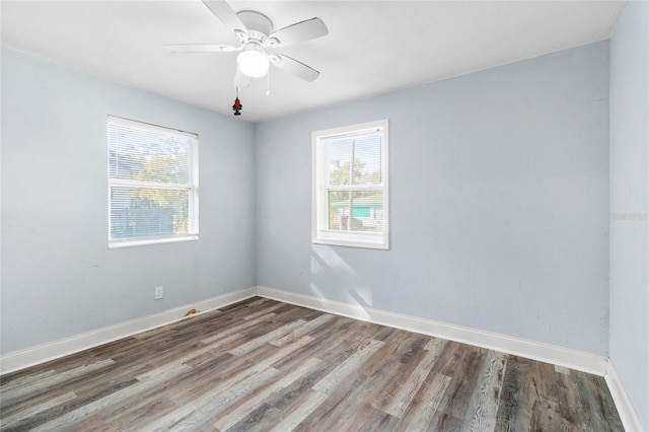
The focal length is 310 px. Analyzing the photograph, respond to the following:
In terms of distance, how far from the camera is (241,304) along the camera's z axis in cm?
402

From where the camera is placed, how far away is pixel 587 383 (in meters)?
2.20

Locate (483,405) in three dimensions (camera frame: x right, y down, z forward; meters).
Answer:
(1.01, 1.20, 1.99)

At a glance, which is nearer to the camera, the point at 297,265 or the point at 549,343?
the point at 549,343

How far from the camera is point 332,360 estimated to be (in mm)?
2588

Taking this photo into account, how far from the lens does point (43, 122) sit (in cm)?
254

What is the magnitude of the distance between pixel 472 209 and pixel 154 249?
10.5 feet

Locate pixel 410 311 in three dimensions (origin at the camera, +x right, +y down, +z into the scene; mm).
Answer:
(875, 979, 3205)

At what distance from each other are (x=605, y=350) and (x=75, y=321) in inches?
168

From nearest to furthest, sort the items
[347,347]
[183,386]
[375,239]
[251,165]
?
[183,386] → [347,347] → [375,239] → [251,165]

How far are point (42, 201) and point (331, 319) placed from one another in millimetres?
2858

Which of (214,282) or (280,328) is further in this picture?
(214,282)

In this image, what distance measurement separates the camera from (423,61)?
8.57 feet

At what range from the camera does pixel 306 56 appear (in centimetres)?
251

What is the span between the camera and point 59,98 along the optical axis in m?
2.63

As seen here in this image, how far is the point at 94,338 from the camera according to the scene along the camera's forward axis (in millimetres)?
2842

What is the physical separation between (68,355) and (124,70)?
8.16 ft

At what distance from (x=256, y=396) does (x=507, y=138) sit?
2806 mm

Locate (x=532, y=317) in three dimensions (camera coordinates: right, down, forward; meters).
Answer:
(1.71, 0.84, 2.57)

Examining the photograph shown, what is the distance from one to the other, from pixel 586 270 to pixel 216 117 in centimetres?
401

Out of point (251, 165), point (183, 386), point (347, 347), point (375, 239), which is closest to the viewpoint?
point (183, 386)

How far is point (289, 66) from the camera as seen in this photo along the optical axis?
2.20m

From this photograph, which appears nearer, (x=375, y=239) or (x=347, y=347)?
(x=347, y=347)
